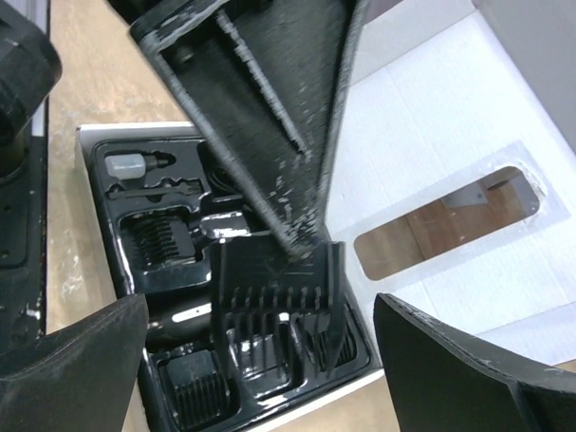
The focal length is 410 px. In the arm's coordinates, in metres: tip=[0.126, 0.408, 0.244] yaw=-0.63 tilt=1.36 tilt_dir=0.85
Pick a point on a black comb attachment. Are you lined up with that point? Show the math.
Black comb attachment: at (273, 294)
Spot straight below the gripper: (260, 306)
Error right in the image ≈ 0.002 m
Error up in the image ≈ 0.001 m
Image right, in the arm's axes = (cos(yaw), sin(yaw)) = (cos(-0.63), sin(-0.63)) = (0.808, -0.589)
Image up, in the arm's axes = (-sin(yaw), cos(yaw)) = (0.589, 0.808)
Move = error right × image right + error up × image up = 0.002 × (0.808, -0.589) + 0.001 × (0.589, 0.808) = (0.002, 0.000) m
Goal = tip + move = (0.126, 0.408) + (0.002, 0.000) = (0.128, 0.408) m
Distance to move = √(0.002² + 0.000²) = 0.002 m
Lined up (within 0.02 m)? 0.002 < 0.02, so yes
